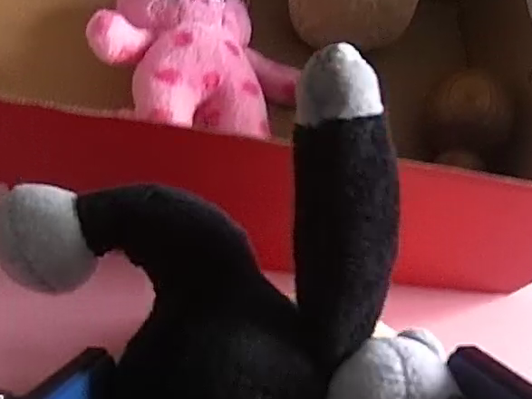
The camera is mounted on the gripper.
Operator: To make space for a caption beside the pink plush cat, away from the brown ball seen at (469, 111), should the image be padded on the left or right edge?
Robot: left
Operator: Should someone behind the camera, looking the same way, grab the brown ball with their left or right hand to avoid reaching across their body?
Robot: right
